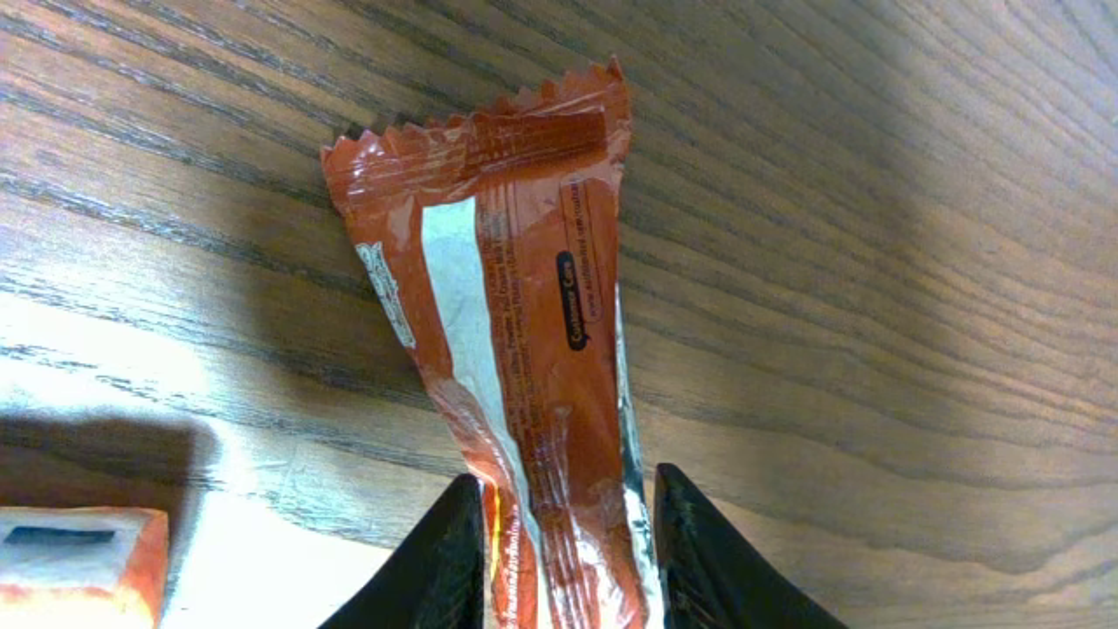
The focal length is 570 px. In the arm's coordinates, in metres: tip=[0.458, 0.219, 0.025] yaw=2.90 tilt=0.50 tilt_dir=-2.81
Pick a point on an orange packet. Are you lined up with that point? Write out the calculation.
Orange packet: at (476, 198)
Spot straight below the gripper: (552, 520)
Gap right in the image ≈ -0.011 m
Gap up in the image ≈ 0.052 m
Image right, in the arm's axes = (cos(yaw), sin(yaw)) = (cos(2.90), sin(2.90)) = (-0.971, 0.239)
Image up, in the arm's axes = (-sin(yaw), cos(yaw)) = (-0.239, -0.971)
Move = gap right × image right + gap up × image up = -0.011 × (-0.971, 0.239) + 0.052 × (-0.239, -0.971) = (-0.002, -0.053) m
Target = tip + move = (0.458, 0.219) + (-0.002, -0.053) = (0.456, 0.166) m
Length of the move = √((-0.002)² + (-0.053)²) = 0.053 m
Lined up (within 0.02 m)? 0.053 ≥ 0.02, so no
